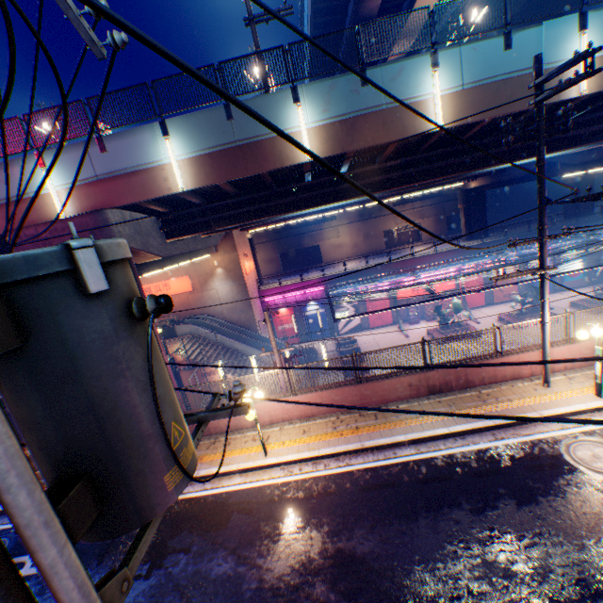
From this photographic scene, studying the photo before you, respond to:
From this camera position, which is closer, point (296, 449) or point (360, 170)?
point (296, 449)

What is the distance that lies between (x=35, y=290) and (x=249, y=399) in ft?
28.5

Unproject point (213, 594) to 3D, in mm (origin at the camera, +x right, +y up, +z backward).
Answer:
(-1937, -6432, -6629)

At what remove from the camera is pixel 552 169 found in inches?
1029

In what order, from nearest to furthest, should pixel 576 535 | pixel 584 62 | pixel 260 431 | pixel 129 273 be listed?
pixel 129 273 < pixel 576 535 < pixel 584 62 < pixel 260 431

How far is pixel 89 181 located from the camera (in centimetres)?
1180

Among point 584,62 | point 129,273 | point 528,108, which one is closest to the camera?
point 129,273

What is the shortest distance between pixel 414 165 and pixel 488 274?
24220 mm

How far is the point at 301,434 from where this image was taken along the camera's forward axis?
10727 millimetres

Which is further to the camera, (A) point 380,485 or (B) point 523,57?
(B) point 523,57

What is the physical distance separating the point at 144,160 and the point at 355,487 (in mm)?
13371

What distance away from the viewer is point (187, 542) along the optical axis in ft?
26.1

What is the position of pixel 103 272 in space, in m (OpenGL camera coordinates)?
(-0.99, 0.14, -1.51)

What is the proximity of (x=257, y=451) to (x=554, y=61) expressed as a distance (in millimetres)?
17090

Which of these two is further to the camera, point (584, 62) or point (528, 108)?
point (528, 108)

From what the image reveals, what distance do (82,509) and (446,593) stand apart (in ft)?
24.0

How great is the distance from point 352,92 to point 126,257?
39.5 feet

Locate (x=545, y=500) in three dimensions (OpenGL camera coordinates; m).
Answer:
(5.67, -4.62, -7.00)

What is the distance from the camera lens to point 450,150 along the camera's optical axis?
14141mm

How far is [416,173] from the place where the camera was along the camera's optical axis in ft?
48.4

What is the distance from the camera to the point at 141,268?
15453 millimetres

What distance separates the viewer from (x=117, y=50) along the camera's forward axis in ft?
9.63

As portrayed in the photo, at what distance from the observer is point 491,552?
20.5 feet
